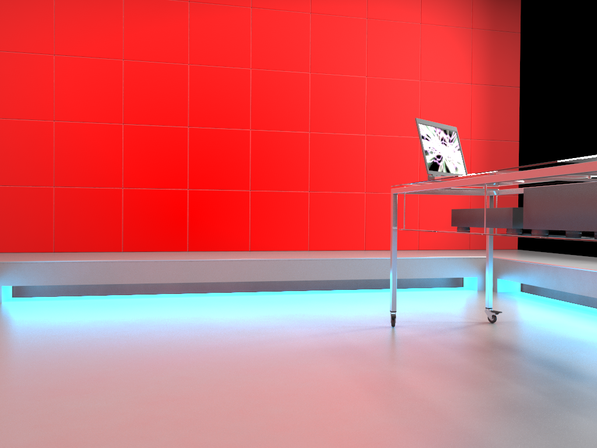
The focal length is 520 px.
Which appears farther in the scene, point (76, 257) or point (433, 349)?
point (76, 257)

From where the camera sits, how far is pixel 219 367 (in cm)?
182

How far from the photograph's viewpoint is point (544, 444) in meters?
1.22

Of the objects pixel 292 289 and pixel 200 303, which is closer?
pixel 200 303

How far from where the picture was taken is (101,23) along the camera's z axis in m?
3.99

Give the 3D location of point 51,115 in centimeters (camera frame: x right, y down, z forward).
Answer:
(-187, -83, 392)

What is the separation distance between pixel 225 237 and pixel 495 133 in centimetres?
263

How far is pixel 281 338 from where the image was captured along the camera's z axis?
7.46 feet

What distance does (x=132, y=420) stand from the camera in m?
1.34

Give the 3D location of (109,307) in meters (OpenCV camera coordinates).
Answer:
(-1.10, 0.49, 3.00)

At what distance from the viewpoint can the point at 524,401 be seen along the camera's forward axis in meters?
1.51

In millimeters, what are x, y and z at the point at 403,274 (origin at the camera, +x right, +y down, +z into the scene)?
(753, 361, 3698)

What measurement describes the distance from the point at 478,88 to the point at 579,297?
87.9 inches

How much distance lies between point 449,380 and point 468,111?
3505 mm

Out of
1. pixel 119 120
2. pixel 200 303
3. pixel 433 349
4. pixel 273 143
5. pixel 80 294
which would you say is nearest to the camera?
pixel 433 349

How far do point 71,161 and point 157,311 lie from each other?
5.65 ft

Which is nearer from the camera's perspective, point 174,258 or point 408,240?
point 174,258

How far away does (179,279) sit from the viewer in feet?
11.0

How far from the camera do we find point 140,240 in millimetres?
4077

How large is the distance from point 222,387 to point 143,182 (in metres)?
2.79

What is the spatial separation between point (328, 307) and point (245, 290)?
0.82m

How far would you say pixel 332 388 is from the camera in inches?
63.1

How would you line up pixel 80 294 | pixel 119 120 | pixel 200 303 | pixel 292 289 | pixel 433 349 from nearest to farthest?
pixel 433 349, pixel 200 303, pixel 80 294, pixel 292 289, pixel 119 120
